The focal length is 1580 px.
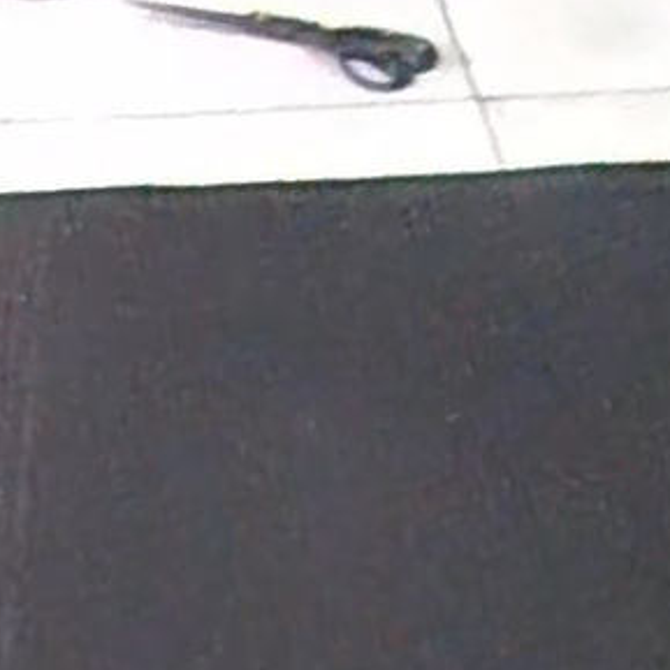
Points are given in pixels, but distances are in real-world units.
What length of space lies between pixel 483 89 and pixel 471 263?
0.616 feet

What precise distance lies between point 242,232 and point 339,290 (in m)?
0.069

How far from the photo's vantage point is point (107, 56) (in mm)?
1105

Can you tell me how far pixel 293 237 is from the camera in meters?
0.950

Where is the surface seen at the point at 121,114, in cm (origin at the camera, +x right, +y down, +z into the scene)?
(-14.5, -15.0, 106.7)

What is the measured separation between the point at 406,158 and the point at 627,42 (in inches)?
7.21

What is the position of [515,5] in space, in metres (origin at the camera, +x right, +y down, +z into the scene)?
(0.137, -0.250, 1.198)

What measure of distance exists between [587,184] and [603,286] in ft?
0.261

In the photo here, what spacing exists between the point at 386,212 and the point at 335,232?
37mm

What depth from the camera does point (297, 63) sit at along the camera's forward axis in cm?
110.9

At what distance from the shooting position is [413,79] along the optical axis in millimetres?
1089

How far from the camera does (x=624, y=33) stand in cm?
113.7

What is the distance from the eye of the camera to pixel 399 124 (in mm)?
1082

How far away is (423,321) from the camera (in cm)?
92.2

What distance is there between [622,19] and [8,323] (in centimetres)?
52.7

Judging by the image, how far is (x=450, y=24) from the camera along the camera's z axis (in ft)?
3.856

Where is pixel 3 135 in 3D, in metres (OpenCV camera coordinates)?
(-0.226, -0.136, 1.064)

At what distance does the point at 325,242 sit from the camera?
95.2cm
